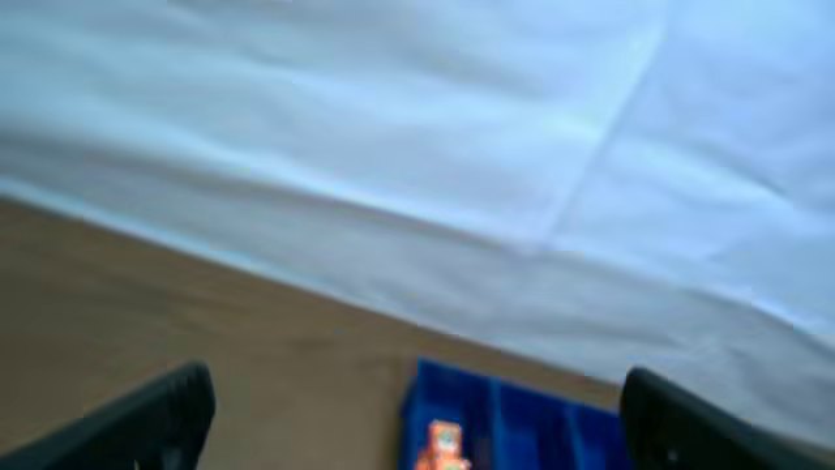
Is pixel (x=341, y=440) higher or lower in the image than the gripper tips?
Lower.
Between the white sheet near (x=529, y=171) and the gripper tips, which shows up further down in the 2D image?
The gripper tips.
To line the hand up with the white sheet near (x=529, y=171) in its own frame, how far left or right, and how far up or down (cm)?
11.0 centimeters right and 7.4 centimeters down.
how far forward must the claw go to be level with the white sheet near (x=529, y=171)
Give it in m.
About 0.394 meters.
